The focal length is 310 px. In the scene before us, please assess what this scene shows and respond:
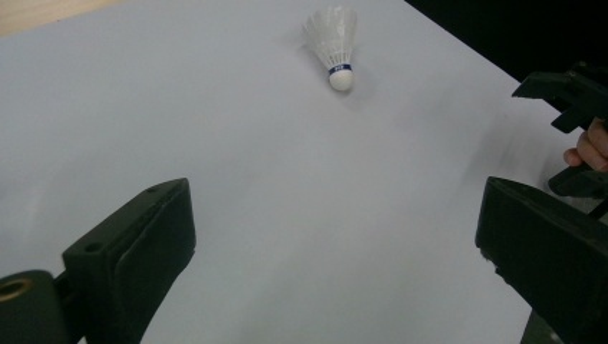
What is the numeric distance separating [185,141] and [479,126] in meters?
0.330

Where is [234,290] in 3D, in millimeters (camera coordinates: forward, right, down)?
(223, -50, 85)

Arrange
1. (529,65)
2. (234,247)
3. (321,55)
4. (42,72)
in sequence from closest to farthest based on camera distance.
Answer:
(234,247)
(42,72)
(321,55)
(529,65)

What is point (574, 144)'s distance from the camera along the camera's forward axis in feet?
1.305

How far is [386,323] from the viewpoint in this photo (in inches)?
9.40

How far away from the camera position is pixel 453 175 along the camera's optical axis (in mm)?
326

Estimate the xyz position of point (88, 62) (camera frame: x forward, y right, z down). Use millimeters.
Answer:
(281, -197, -100)

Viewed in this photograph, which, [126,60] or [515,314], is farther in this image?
[126,60]

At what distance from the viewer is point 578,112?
28.2 centimetres

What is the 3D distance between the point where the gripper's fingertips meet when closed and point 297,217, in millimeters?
152

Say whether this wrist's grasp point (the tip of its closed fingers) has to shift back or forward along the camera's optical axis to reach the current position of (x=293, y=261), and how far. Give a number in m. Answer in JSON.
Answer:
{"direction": "forward", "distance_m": 0.130}

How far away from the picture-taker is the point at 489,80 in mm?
419

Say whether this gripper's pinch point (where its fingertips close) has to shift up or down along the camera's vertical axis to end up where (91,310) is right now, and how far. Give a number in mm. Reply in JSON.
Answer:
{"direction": "down", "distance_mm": 19}

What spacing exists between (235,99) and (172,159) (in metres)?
0.086

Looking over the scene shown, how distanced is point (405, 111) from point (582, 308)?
31.6cm

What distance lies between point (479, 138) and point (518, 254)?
33.4 centimetres

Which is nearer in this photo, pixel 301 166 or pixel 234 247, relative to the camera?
pixel 234 247

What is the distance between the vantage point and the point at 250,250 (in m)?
0.239

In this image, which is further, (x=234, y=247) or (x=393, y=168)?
(x=393, y=168)

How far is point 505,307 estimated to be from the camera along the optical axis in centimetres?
27.0

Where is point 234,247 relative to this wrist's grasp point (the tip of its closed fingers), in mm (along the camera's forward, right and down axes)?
(124, -63, 50)

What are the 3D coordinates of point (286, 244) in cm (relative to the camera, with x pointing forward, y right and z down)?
(24.8, -1.5, 5.8)

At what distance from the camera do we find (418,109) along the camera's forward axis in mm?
359

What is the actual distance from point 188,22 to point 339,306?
1.053 ft

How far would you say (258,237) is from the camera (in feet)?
0.807

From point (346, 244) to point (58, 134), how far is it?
0.248 m

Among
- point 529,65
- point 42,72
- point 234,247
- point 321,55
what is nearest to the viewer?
point 234,247
